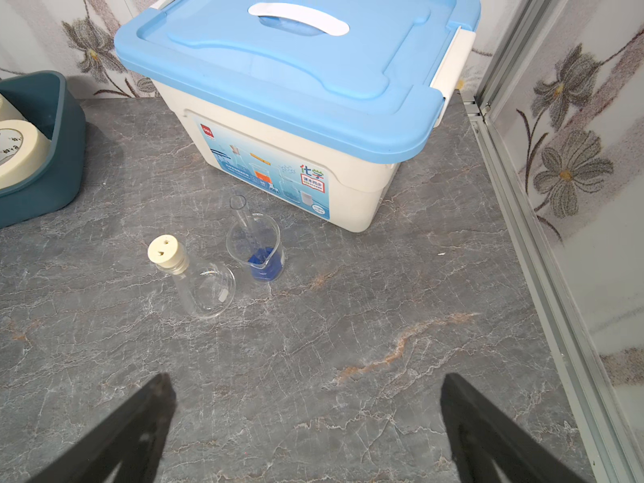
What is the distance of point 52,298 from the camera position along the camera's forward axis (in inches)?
12.86

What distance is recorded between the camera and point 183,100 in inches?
11.45

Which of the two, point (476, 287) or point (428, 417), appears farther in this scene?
point (476, 287)

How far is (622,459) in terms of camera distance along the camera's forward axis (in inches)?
11.13

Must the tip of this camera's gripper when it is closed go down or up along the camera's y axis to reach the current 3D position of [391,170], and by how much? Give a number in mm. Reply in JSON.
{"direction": "up", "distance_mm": 109}

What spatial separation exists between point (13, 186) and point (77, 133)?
0.397 feet

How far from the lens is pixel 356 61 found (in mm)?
239

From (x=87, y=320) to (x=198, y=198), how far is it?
0.654 ft

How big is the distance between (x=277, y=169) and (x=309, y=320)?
17.0 centimetres

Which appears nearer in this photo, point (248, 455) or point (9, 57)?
point (248, 455)

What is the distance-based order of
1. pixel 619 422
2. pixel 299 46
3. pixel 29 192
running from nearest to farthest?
pixel 299 46 < pixel 619 422 < pixel 29 192

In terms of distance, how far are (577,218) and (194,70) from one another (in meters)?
0.482

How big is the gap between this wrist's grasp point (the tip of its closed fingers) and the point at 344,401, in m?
0.217

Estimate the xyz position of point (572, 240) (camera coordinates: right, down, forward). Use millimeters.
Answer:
(329, -1, 381)

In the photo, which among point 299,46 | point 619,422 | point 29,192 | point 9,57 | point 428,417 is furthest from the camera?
point 9,57

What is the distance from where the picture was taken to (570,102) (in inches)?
14.73

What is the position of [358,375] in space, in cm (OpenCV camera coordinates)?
(3.7, 13.2, 29.5)

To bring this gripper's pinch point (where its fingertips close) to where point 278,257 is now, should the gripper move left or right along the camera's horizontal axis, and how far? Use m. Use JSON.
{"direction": "left", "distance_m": 0.046}

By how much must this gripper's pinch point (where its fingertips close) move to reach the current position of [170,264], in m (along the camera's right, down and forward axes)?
(-0.127, -0.030, 0.134)

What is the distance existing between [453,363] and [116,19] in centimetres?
65.9

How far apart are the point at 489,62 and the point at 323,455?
0.602 meters

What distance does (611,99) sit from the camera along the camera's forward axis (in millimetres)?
324

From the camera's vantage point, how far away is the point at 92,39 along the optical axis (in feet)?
1.385

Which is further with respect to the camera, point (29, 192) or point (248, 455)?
point (29, 192)

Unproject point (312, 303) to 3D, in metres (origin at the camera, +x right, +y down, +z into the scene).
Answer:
(-0.012, 0.069, 0.329)

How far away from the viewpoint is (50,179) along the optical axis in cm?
34.1

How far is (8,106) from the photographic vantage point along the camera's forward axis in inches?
14.58
